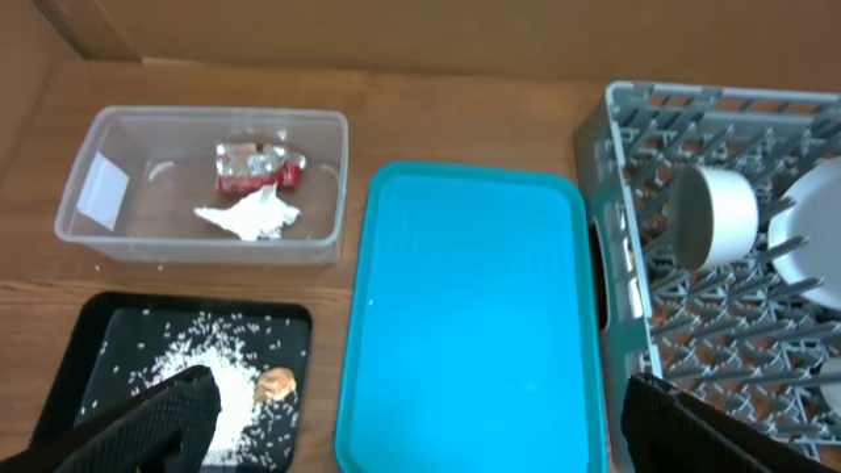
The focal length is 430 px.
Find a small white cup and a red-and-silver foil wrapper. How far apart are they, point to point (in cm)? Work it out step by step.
Small white cup: pixel (714, 209), depth: about 41.0 cm
Red-and-silver foil wrapper: pixel (255, 164), depth: about 56.2 cm
Offset across the image: about 50.7 cm
Depth offset = 56.2 - 41.0 = 15.2 cm
Straight-line distance = sqrt(offset across the image^2 + depth offset^2) = sqrt(50.7^2 + 15.2^2) = 52.9 cm
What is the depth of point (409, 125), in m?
0.660
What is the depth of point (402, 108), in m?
0.672
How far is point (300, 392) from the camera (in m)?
0.498
